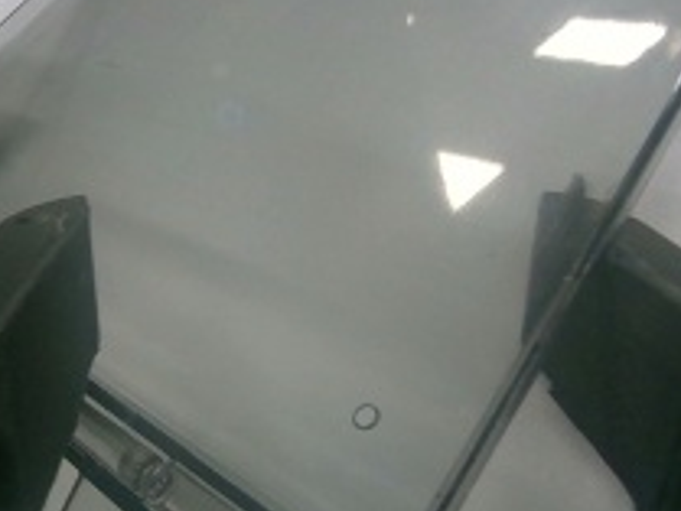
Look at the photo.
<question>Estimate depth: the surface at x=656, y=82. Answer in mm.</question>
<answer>Approx. 104 mm</answer>
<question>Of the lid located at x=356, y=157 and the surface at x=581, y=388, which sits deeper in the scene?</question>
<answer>The lid located at x=356, y=157</answer>
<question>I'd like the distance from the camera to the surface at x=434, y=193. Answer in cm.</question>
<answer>Approx. 11.2 cm</answer>
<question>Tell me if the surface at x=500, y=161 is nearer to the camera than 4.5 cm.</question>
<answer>No</answer>
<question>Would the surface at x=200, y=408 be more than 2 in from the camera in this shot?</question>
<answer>Yes</answer>
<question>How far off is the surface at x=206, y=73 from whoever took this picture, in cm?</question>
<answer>Approx. 17.2 cm</answer>
